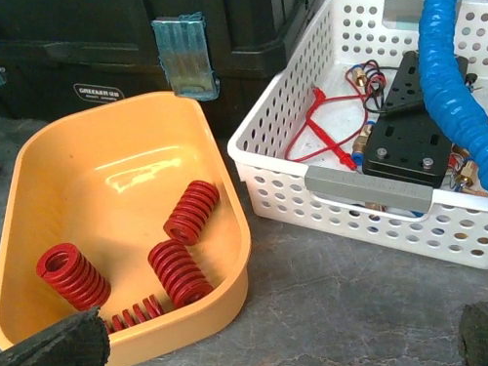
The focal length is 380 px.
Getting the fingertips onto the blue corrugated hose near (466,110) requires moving 12.0 cm right, 1.4 cm up and 16.6 cm forward.
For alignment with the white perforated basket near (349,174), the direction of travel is right.
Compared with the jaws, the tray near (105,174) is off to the left.
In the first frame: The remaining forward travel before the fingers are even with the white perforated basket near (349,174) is 15.4 cm.
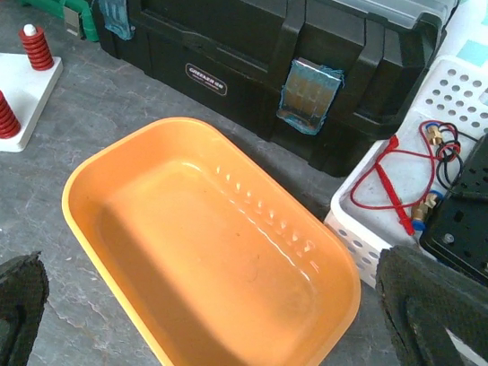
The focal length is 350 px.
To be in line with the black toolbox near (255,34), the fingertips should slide 4.7 cm right.
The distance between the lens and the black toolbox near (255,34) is 32.5 cm.
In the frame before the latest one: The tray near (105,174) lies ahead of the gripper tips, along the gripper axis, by 28.1 cm.
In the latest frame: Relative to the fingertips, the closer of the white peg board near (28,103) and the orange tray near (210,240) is the orange tray.
